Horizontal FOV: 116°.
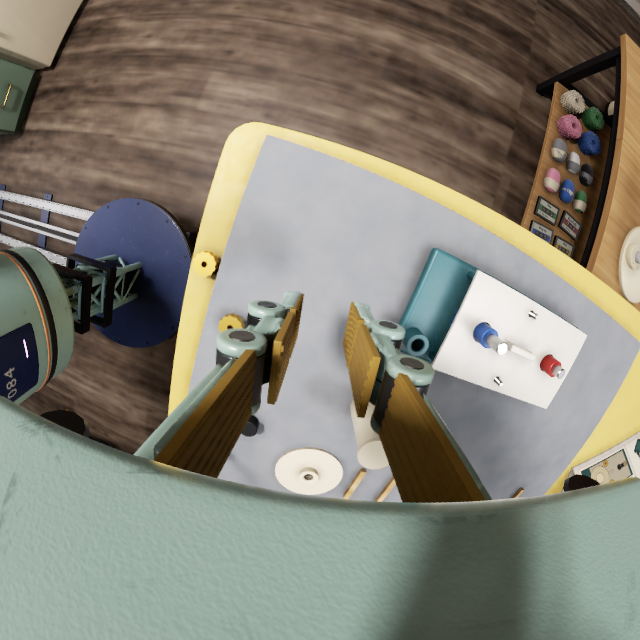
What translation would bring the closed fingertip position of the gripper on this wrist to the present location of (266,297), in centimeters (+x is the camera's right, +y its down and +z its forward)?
(-5.6, -2.9, 11.6)

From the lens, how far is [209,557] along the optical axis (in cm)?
2.0

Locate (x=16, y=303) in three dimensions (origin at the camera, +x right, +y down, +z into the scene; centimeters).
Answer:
(-48.2, -2.6, 33.7)

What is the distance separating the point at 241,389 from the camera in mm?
105

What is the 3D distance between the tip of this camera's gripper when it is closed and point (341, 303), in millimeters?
121

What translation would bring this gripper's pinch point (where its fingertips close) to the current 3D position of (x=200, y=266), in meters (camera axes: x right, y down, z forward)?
(-0.124, -0.061, 0.103)

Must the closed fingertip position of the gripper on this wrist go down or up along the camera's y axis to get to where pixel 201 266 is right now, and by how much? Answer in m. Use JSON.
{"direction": "up", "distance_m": 0.061}

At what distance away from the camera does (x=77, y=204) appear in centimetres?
101.9

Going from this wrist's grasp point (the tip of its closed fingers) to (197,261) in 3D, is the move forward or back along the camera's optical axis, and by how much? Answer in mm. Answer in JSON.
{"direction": "forward", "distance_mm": 102}

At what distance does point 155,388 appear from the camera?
128.1 cm

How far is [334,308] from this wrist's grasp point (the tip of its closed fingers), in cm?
12.1

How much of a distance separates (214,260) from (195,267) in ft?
0.07

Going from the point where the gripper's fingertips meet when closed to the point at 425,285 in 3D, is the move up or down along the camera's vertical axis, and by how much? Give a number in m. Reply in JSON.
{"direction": "up", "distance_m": 0.040}

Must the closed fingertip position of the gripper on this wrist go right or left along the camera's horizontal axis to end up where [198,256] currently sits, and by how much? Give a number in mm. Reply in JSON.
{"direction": "left", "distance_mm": 125}

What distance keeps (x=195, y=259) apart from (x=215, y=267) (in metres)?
0.02

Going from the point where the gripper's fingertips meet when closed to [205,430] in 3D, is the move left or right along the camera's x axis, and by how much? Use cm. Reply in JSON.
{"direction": "left", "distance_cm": 3.2}

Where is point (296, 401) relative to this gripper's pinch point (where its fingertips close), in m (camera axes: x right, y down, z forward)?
(-0.029, 0.087, 0.153)

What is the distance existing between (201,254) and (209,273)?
0.070 feet

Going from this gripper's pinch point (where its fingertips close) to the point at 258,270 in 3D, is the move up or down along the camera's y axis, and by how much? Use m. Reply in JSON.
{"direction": "up", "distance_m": 0.056}

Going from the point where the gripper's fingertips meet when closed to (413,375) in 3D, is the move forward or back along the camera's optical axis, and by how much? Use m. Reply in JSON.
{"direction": "back", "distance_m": 0.081}
